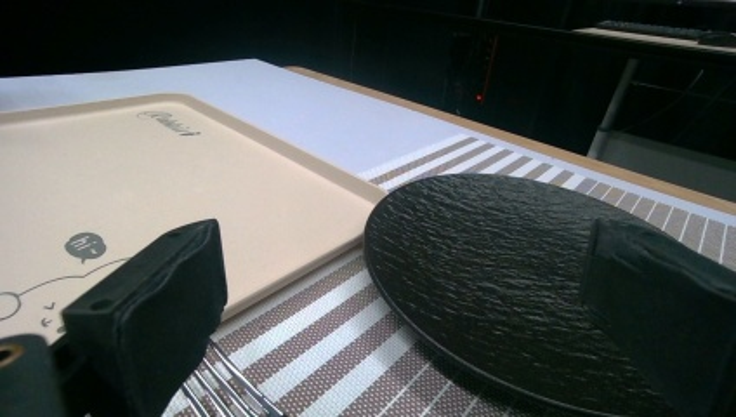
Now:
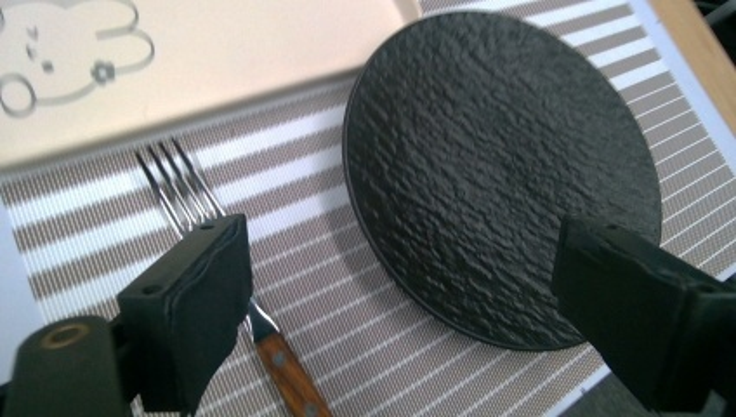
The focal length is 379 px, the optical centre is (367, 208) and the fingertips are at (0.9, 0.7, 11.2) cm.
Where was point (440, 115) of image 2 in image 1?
[446, 249]
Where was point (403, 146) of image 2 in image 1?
[431, 278]
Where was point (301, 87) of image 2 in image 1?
[316, 269]
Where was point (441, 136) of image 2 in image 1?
[458, 263]
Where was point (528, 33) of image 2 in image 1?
[476, 181]
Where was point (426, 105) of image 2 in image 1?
[430, 245]
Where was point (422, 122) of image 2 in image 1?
[435, 258]
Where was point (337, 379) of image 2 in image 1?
out of view
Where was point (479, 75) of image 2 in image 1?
[458, 215]
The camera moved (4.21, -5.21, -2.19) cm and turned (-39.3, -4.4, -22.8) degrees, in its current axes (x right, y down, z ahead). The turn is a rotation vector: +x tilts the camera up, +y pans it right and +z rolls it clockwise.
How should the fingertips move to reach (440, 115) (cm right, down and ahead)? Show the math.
In image 1: (446, 249)
Lens distortion: small
Corrected for the turn = (446, 249) rotated by (39.3, 4.4, 22.8) degrees = (524, 10)
Disparity in y = 10 - 115 = -105 px
Pixels from centre = 10 - 208 = -198 px
Depth = (focal length * move down - pixels from centre * move ahead) / disparity = (379 * (-5.21) - (-198) * (-2.19)) / (-105) = (-1974.59 - 433.62) / (-105) = -2408.21 / (-105) = 22.9 cm
Right of the camera = (x - centre x) * depth / focal length = (440 - 367) * 22.9 / 379 = 4.4 cm
Down from the camera = (y - centre y) * depth / focal length = (115 - 208) * 22.9 / 379 = -5.6 cm
From the fingertips = (right, down, depth) - fingertips = (4.4, -5.6, 22.9) - (0.9, 0.7, 11.2) = (3.5, -6.3, 11.7) cm
Between the fingers? no
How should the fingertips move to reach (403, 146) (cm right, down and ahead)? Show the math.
In image 1: (431, 278)
Lens distortion: small
Corrected for the turn = (431, 278) rotated by (39.3, 4.4, 22.8) degrees = (490, 37)
Disparity in y = 37 - 146 = -109 px
Pixels from centre = 37 - 208 = -171 px
Depth = (focal length * move down - pixels from centre * move ahead) / disparity = (379 * (-5.21) - (-171) * (-2.19)) / (-109) = (-1974.59 - 374.49) / (-109) = -2349.08 / (-109) = 21.6 cm
Right of the camera = (x - centre x) * depth / focal length = (403 - 367) * 21.6 / 379 = 2.1 cm
Down from the camera = (y - centre y) * depth / focal length = (146 - 208) * 21.6 / 379 = -3.5 cm
From the fingertips = (right, down, depth) - fingertips = (2.1, -3.5, 21.6) - (0.9, 0.7, 11.2) = (1.2, -4.2, 10.4) cm
Between the fingers? no
